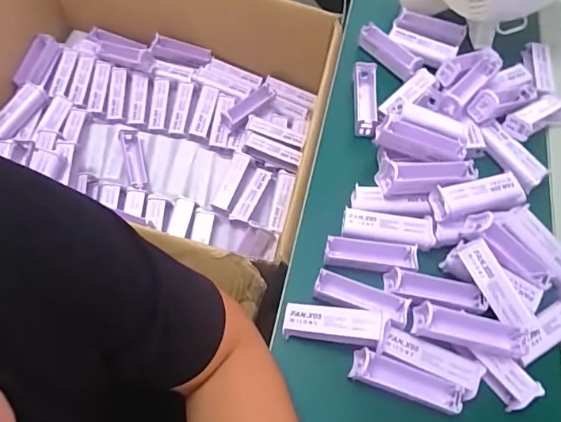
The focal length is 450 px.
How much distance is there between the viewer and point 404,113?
0.537 metres

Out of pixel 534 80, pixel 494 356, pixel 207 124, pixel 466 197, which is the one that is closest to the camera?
pixel 494 356

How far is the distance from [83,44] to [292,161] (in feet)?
1.435

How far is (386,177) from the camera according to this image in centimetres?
52.3

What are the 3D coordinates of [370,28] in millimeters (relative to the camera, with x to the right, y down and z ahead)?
(130, -263, 653)

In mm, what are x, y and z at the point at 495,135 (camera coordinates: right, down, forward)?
(277, -98, 584)

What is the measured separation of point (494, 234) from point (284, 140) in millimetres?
355

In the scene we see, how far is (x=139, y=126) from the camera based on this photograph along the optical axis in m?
0.764

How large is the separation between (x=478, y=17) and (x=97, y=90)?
611mm

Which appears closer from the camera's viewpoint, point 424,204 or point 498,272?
point 498,272

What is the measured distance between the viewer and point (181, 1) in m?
0.736

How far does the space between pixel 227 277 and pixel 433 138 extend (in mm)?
288

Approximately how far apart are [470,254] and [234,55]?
0.544 metres

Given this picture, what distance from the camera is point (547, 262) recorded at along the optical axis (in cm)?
48.9

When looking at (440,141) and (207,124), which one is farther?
(207,124)

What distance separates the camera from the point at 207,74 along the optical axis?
2.622 feet

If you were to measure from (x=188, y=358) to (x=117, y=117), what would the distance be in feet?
1.731

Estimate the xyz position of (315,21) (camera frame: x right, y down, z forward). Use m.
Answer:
(0.054, -0.287, 0.688)

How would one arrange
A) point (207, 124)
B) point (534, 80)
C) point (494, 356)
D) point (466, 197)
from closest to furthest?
point (494, 356) → point (466, 197) → point (534, 80) → point (207, 124)

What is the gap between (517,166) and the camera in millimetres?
556

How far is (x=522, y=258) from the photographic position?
0.496m

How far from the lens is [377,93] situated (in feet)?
2.087

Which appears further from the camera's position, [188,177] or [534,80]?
[188,177]
